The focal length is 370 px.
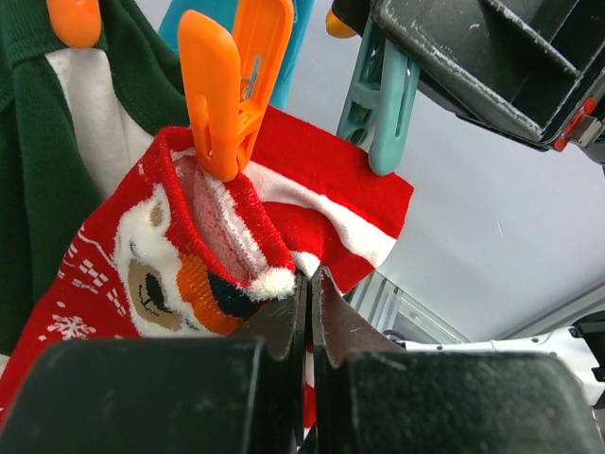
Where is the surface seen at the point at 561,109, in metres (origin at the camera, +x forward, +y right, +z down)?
(0.125, 0.087, -0.041)

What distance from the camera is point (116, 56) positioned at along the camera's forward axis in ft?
0.443

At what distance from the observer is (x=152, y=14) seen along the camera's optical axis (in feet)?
2.147

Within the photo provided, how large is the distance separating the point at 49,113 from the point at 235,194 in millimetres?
69

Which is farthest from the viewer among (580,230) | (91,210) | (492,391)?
(580,230)

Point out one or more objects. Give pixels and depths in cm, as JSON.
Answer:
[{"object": "dark green cloth", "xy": [38, 189], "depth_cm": 13.1}, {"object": "orange clip", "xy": [232, 85], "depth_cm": 8.5}, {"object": "teal clip", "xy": [383, 105], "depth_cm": 11.5}, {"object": "red sock", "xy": [124, 266], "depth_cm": 12.1}]

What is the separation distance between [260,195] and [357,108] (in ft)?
0.149

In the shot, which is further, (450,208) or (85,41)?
(450,208)

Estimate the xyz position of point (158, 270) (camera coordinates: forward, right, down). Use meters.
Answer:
(0.115, -0.046, 0.013)

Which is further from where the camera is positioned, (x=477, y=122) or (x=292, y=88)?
(x=292, y=88)

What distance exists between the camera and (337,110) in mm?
608

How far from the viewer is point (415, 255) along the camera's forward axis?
0.689 m

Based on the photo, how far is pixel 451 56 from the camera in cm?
11.3

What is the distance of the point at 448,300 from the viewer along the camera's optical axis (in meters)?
0.708

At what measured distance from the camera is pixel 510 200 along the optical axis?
0.574 meters

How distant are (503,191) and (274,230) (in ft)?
1.836

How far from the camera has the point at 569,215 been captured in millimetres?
551

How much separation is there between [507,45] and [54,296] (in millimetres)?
191
